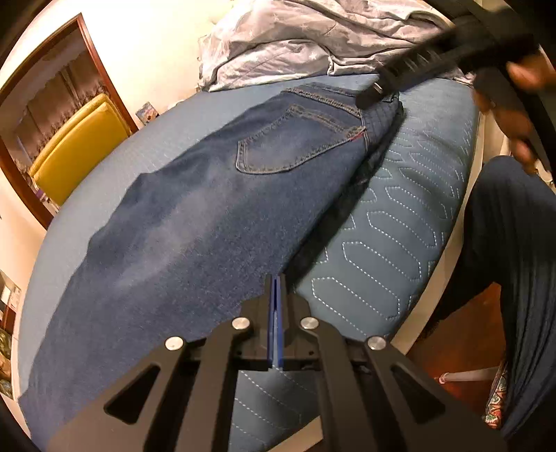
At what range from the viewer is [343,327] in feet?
0.39

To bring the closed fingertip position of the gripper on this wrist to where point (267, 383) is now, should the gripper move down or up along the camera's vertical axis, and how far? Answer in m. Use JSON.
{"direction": "down", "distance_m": 0.060}

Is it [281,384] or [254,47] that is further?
[254,47]

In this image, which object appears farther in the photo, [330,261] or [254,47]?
[254,47]

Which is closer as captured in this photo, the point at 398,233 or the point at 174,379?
the point at 174,379

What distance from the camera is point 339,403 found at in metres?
0.04

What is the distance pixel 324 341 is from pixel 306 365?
1.1 centimetres

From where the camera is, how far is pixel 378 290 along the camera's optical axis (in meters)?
0.13

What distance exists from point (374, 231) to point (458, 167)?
4.87 inches

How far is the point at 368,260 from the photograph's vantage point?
0.462ft

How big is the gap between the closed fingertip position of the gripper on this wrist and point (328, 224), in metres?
0.07

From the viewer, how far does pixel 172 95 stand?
183.0cm

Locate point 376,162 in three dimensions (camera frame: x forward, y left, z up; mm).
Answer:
(188, -97, 67)

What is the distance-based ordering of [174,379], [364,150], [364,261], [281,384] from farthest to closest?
[364,150] → [364,261] → [281,384] → [174,379]

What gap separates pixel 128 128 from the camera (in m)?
1.35

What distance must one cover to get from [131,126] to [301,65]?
2.00 m

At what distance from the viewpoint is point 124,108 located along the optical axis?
1556mm

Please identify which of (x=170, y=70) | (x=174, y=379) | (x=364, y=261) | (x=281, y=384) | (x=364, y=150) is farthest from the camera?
(x=170, y=70)

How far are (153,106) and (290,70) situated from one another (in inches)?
74.12

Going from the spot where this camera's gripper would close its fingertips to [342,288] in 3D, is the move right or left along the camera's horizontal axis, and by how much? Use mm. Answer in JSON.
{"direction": "right", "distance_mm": 43}

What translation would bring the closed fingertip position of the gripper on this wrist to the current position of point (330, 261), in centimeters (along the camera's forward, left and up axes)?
(1.8, -3.8, 1.3)

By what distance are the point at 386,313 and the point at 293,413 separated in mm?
85

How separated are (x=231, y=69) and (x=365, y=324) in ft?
3.31

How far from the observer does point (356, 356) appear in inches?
2.59

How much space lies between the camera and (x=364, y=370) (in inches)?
2.37

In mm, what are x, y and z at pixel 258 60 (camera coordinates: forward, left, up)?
(618, 71, 638)

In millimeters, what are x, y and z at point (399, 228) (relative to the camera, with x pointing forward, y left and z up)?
(145, -91, 2)
